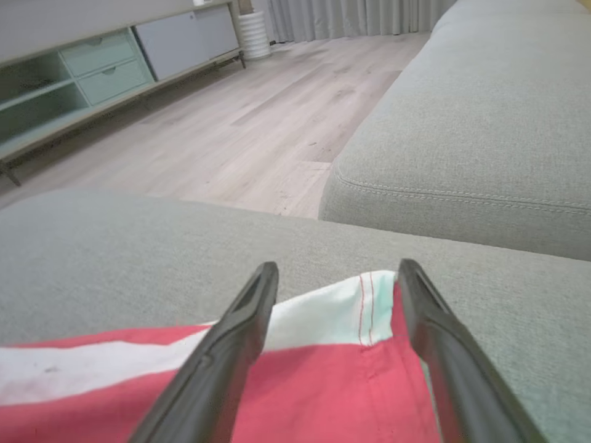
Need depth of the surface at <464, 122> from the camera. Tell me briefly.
Maybe 0.38 m.
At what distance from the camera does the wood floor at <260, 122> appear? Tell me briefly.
Maybe 1.63 m.
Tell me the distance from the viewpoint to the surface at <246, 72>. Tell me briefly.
I'd estimate 2.66 m.
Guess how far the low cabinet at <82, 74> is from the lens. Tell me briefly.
The camera is 1.78 m from the low cabinet at <82, 74>.
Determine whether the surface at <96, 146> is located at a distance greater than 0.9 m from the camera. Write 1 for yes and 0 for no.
1
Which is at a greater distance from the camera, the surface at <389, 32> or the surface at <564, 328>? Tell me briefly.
I think the surface at <389, 32>.
